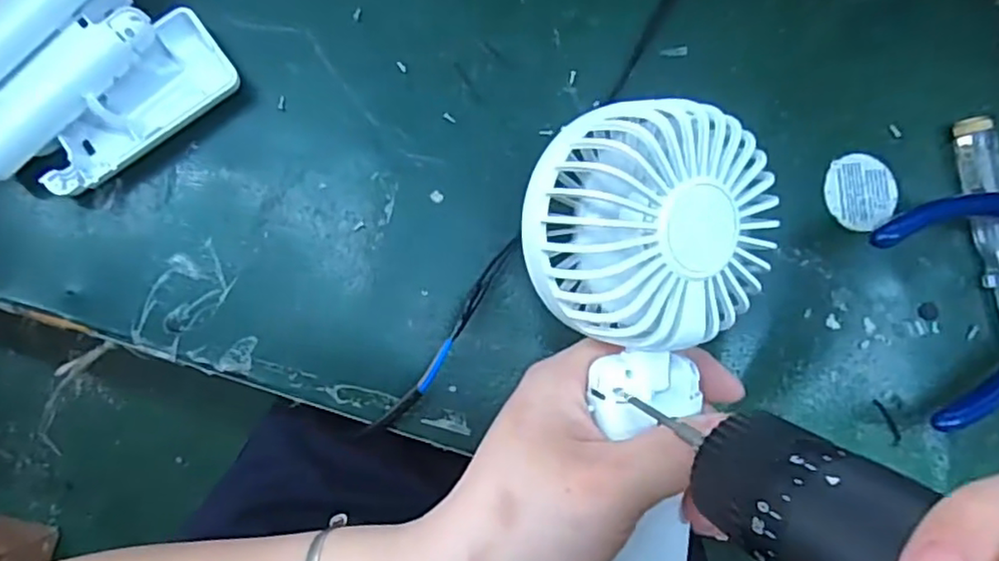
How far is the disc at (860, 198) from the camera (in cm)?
29.2
